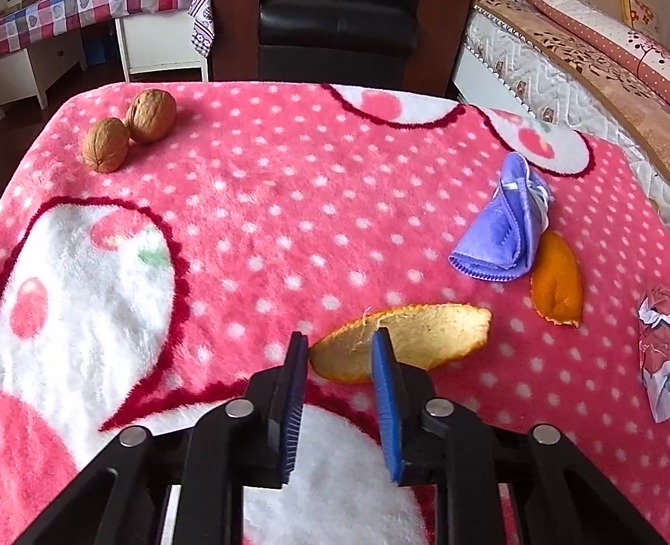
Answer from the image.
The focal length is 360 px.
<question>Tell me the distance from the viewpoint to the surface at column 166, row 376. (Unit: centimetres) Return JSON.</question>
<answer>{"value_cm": 12}</answer>
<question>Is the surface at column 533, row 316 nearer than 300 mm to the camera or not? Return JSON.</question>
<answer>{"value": true}</answer>
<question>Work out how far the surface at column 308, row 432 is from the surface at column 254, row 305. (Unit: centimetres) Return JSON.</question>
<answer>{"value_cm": 6}</answer>
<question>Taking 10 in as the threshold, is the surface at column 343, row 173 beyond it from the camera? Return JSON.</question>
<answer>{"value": false}</answer>
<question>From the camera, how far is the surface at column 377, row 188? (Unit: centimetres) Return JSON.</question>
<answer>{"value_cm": 19}</answer>
